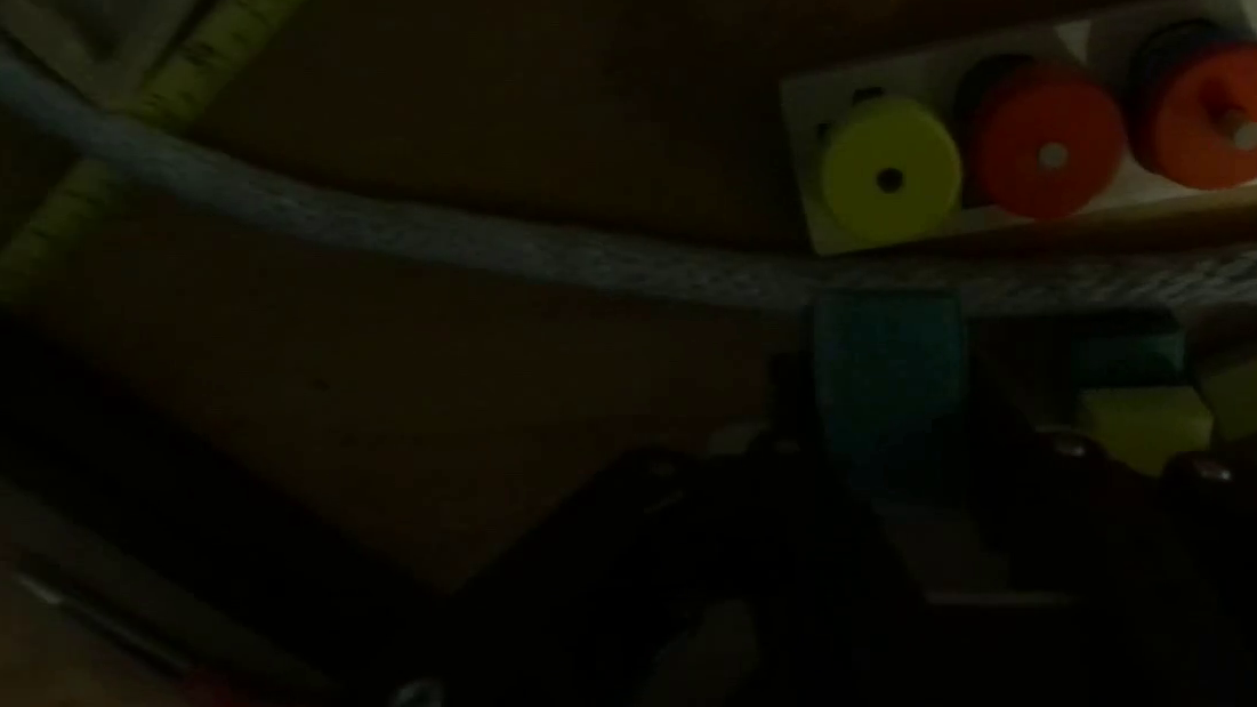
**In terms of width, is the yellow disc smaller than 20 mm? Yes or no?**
no

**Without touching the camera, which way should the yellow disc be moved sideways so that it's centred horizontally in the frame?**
left

